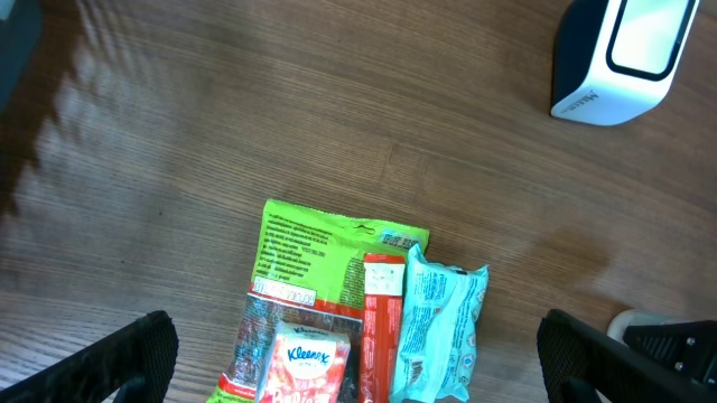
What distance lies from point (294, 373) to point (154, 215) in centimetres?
16.1

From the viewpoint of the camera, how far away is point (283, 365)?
23.8 cm

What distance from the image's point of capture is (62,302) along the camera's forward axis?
263 mm

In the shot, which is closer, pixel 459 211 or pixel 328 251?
pixel 328 251

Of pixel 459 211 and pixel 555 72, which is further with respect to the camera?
pixel 555 72

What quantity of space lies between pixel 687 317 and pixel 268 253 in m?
0.45

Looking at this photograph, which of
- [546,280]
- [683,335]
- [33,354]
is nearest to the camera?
[33,354]

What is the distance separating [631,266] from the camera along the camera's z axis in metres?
0.38

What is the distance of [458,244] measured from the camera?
1.103 ft

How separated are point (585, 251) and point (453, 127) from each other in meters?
0.19

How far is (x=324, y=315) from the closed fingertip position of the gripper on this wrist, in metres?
0.19

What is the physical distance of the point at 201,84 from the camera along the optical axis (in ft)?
0.98

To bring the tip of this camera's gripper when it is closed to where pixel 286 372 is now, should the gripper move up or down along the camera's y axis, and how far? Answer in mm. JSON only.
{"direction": "down", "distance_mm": 78}

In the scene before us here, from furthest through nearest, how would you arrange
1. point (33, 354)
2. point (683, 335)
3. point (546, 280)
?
point (546, 280) > point (683, 335) > point (33, 354)

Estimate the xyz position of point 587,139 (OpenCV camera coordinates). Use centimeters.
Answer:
(24.0, -6.6, 38.0)

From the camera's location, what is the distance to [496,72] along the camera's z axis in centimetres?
36.2

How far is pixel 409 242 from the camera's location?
1.009ft

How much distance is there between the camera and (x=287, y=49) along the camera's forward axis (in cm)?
31.7

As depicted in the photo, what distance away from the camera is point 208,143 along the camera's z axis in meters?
0.29

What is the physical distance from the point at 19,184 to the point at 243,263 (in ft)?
0.56

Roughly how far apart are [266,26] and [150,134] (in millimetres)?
133

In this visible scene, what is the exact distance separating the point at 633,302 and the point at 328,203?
1.099 ft

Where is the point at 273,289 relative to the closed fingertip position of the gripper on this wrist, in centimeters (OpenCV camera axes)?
(-6.3, 3.2, 17.7)

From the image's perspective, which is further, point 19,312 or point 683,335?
point 683,335

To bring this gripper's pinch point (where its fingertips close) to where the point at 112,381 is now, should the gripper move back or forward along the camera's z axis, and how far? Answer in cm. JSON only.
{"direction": "back", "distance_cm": 2.4}

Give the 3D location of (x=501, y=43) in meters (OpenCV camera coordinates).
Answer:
(0.144, -0.162, 0.366)

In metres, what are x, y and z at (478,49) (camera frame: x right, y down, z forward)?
(0.119, -0.152, 0.360)
